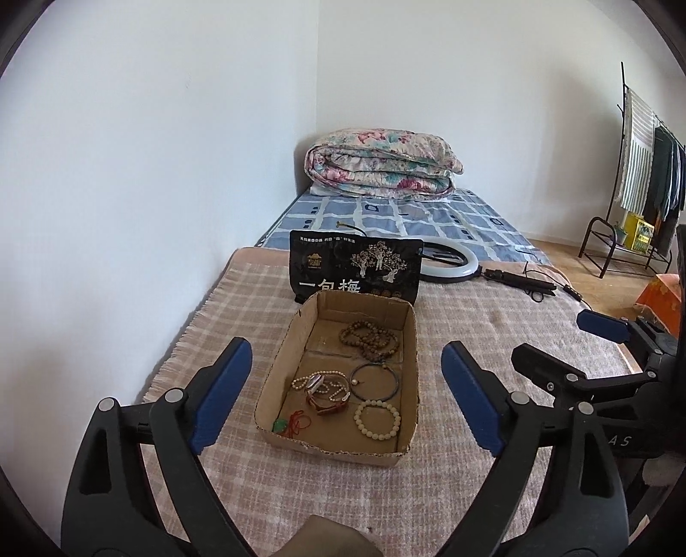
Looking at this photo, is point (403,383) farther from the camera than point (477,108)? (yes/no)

no

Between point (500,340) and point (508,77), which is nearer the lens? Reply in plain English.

Depth-wise, of point (508,77) and point (500,340), the nearer is point (500,340).

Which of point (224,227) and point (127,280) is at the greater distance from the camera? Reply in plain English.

Of point (224,227) and point (127,280), the more distant from the viewpoint is point (224,227).

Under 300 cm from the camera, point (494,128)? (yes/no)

yes

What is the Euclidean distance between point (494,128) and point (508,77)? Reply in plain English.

The Euclidean distance from point (494,128) to point (508,77) measures 41.7 cm.

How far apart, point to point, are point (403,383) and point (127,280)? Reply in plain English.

The distance separating point (403,383) and point (127,280) is roughly 42.3 cm.

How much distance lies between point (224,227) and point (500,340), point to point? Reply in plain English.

The actual distance between point (224,227) and point (500,340) is close to 64.2 cm.

